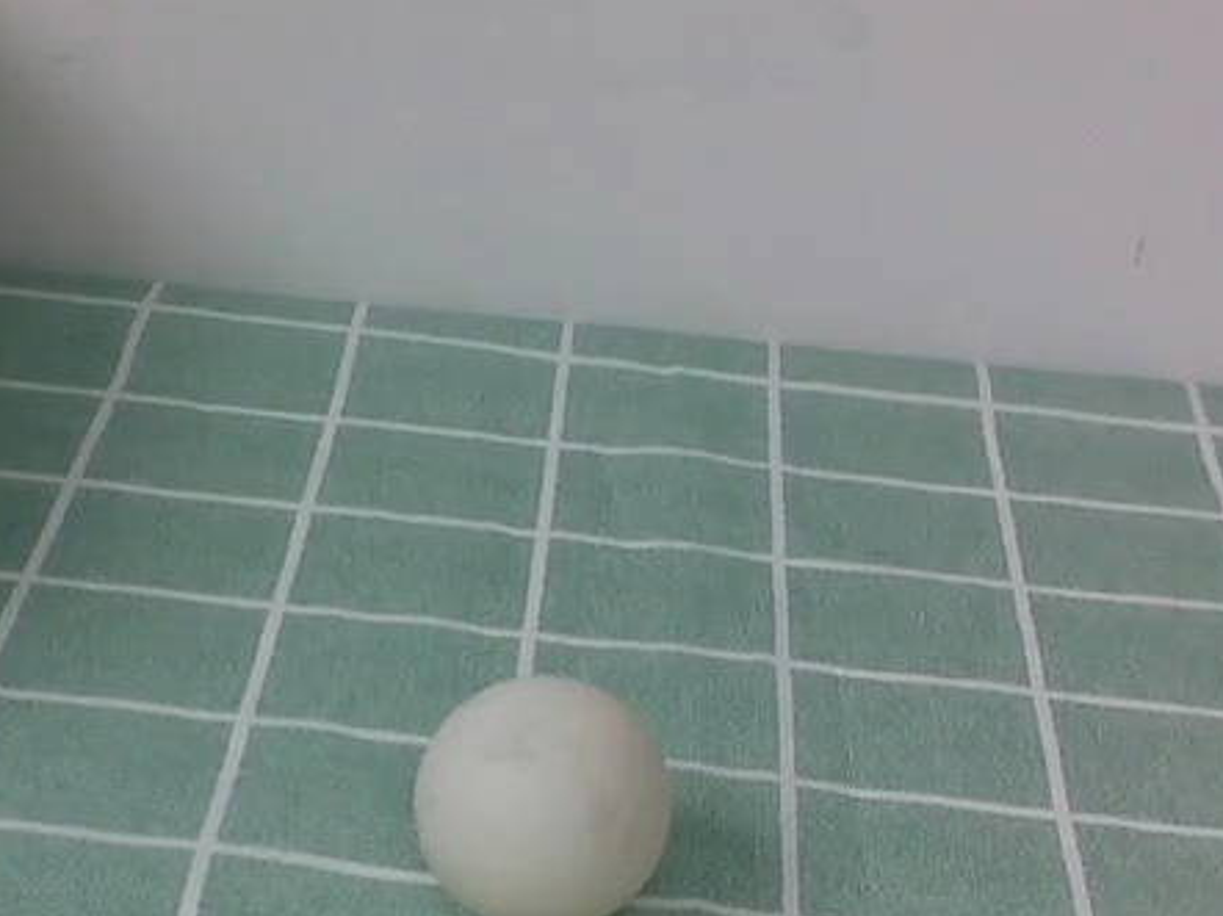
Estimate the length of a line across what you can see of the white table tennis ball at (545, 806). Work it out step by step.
Real size: about 4.0 cm
Edges: (413, 806), (670, 806)
Size in pixels = 670 - 413 = 257 px
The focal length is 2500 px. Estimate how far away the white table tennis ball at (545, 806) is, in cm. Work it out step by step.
Depth = focal length * real size / size in pixels = 2500 * 4.0 / 257 = 38.9 cm
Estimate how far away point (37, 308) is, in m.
0.58
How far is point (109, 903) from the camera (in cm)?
39.9
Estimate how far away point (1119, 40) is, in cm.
55.5
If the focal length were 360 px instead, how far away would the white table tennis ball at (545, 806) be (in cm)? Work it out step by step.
Depth = focal length * real size / size in pixels = 360 * 4.0 / 257 = 5.6 cm
